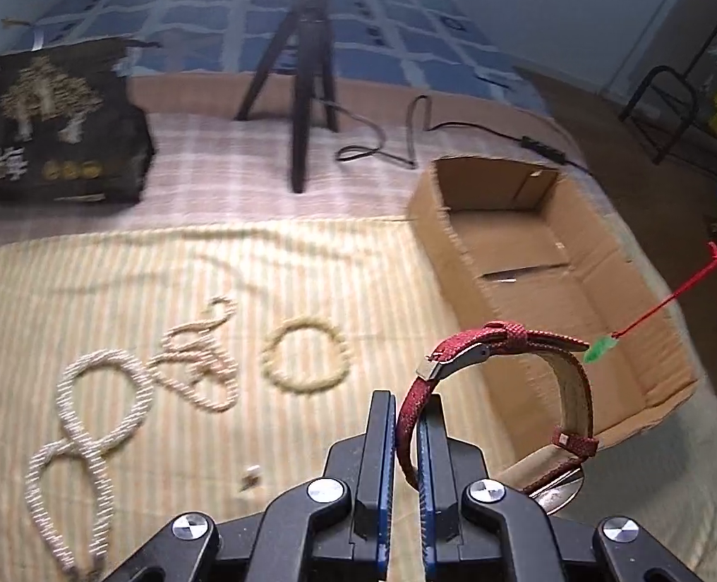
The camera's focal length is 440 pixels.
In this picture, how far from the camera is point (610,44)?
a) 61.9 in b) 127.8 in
a) 61.9 in
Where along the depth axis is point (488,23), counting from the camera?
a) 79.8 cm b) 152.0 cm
b) 152.0 cm
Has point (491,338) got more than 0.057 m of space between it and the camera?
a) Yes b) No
a) Yes
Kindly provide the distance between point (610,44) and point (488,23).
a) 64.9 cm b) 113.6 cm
a) 64.9 cm
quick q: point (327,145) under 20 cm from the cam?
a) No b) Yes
a) No
